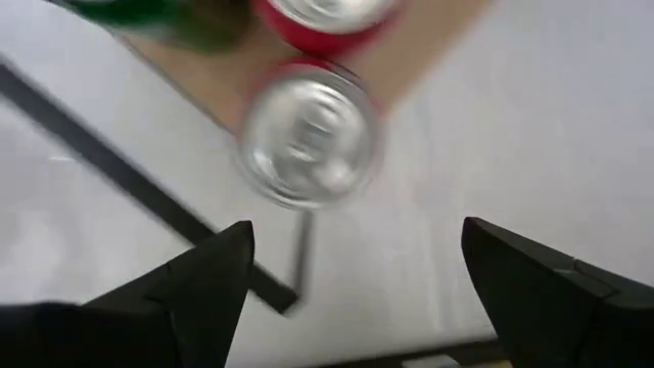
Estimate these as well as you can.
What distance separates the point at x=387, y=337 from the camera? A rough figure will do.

34 cm

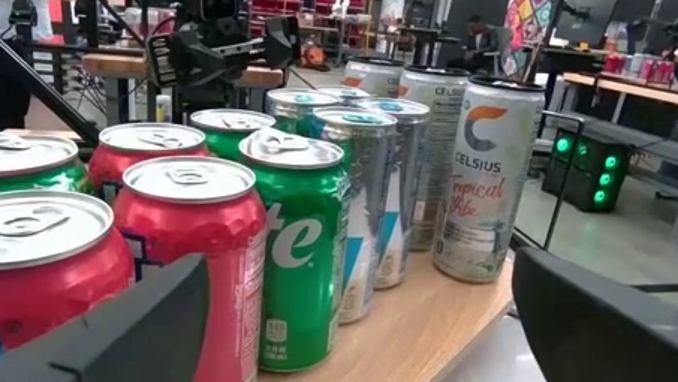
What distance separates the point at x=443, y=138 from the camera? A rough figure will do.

40 cm

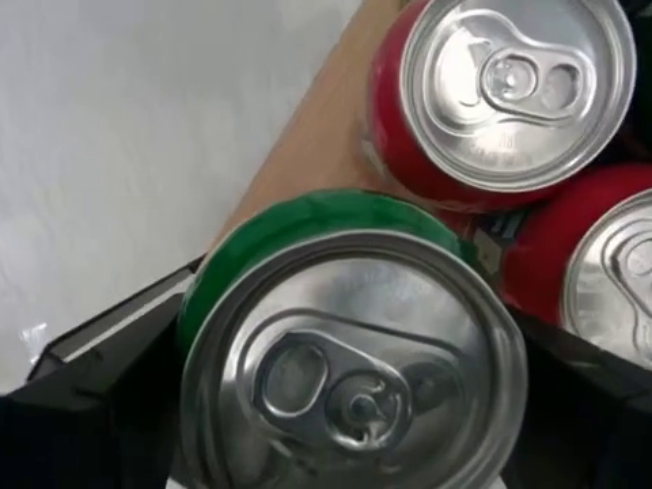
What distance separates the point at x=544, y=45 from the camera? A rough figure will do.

11 cm

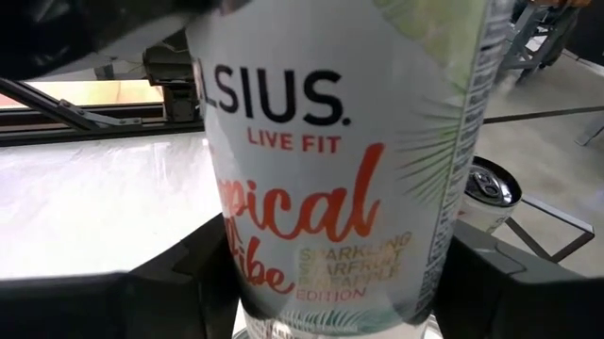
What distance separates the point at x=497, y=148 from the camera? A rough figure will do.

227 cm

